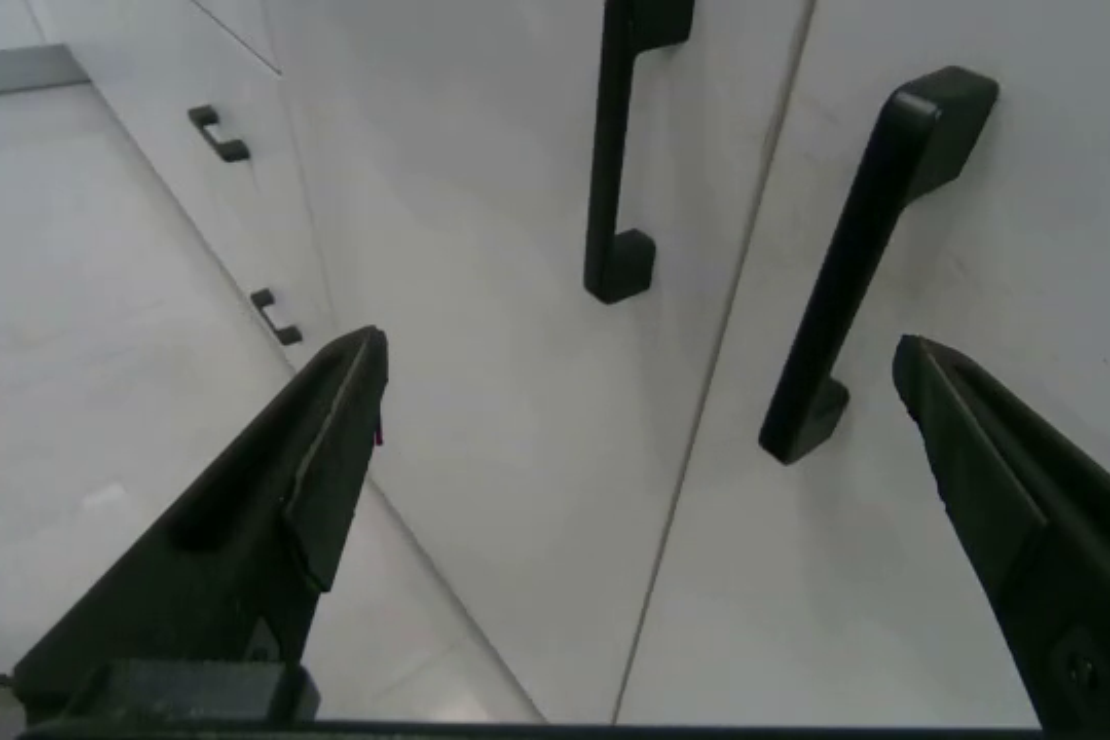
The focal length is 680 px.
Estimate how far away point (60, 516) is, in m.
0.812
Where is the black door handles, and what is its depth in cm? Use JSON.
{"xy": [866, 257], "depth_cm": 13.1}
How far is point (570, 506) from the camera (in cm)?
34.6
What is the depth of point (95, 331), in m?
1.030
